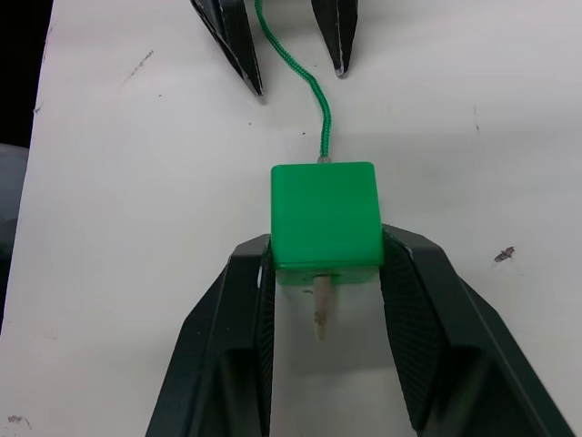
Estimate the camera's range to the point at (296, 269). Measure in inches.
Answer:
3.3 in or so.
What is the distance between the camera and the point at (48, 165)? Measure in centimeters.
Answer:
13.0 cm, roughly.
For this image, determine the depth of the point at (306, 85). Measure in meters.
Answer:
Its depth is about 0.133 m.
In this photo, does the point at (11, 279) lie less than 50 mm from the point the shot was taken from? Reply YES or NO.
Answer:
NO
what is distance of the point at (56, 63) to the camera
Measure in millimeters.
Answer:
147 mm or so.
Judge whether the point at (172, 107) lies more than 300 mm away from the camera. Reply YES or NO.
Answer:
NO
